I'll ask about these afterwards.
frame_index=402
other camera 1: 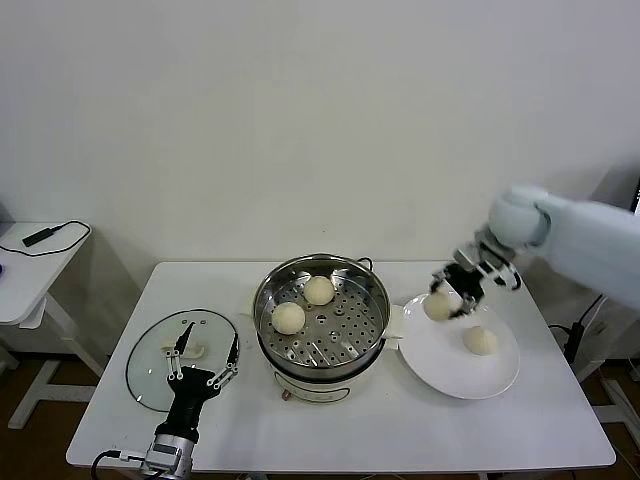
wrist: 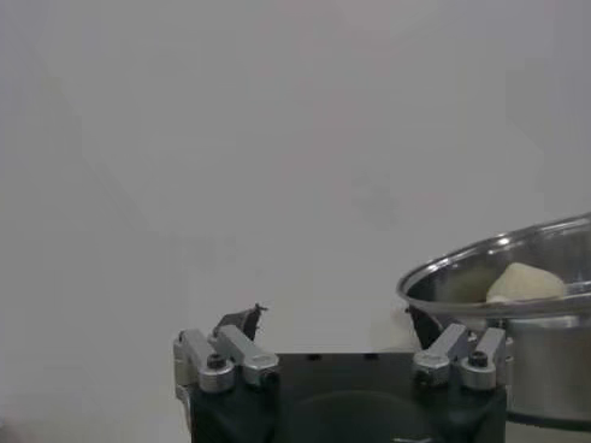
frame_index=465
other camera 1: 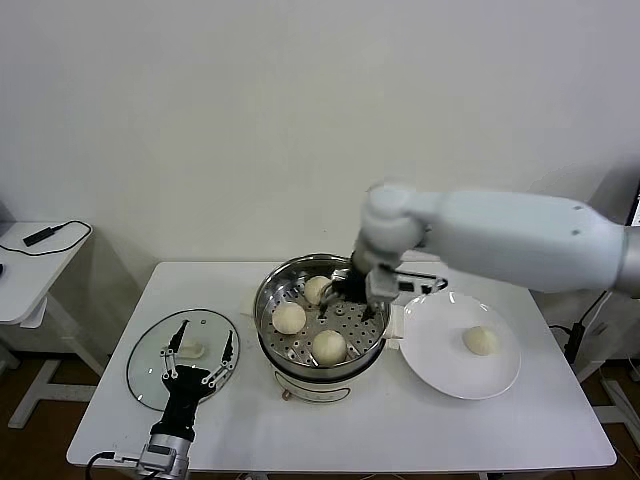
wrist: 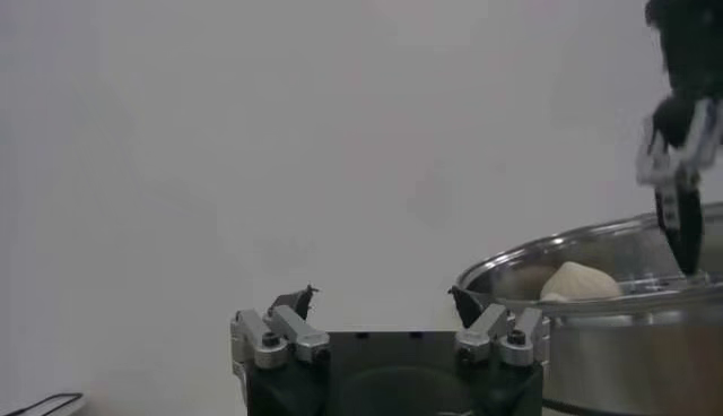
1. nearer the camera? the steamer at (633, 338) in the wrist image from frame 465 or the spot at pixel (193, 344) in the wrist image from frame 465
steamer at (633, 338) in the wrist image from frame 465
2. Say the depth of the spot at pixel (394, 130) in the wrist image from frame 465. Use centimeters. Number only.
62.1
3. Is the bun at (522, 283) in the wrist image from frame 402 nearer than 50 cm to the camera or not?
yep
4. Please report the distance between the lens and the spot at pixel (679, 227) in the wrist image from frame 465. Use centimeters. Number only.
22.4
